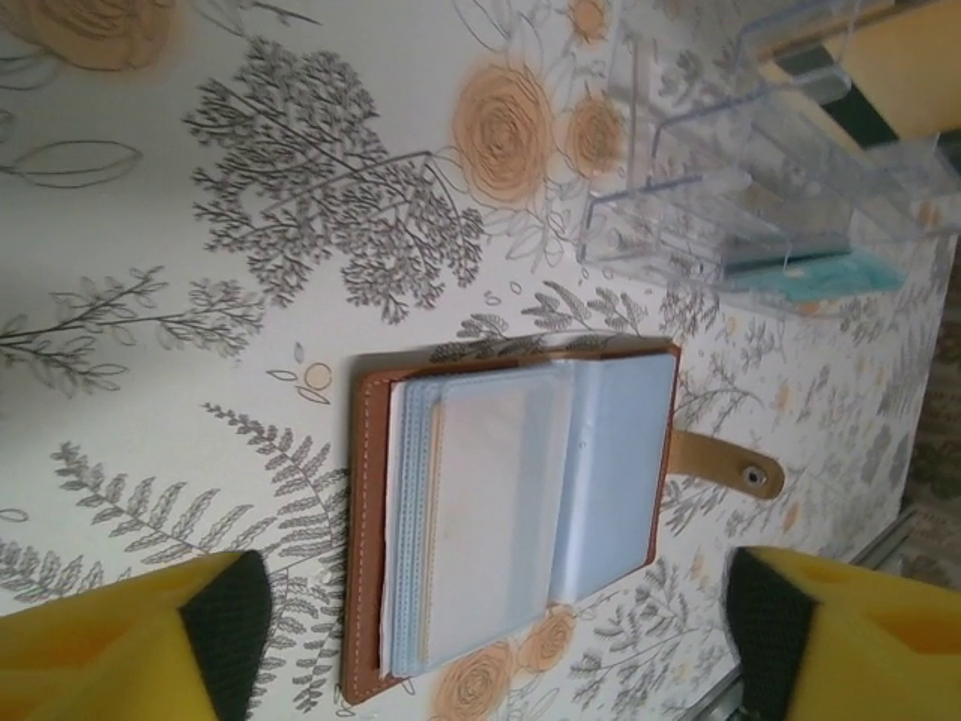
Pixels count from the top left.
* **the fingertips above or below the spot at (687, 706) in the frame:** above
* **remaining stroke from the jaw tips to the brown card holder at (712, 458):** 15 cm
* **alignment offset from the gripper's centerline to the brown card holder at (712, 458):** 10 cm right, 8 cm down
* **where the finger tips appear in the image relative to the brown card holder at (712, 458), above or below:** below
